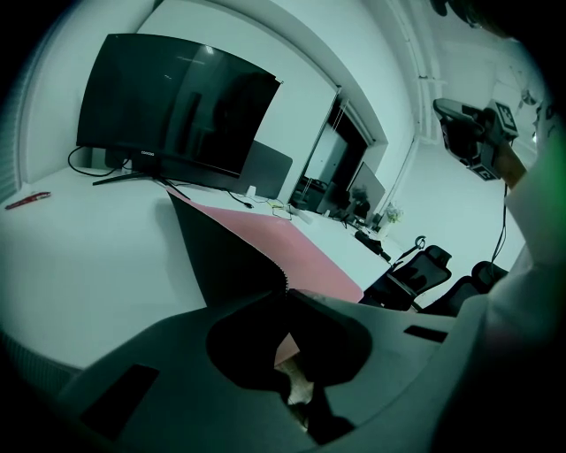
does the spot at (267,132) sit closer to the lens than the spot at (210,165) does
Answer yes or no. No
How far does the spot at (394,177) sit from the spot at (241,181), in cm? Around 249.2 cm
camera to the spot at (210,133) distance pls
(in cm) Around 32.9 cm
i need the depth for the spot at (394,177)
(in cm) Around 178.8 cm
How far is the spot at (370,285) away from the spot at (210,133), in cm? Around 70.0 cm
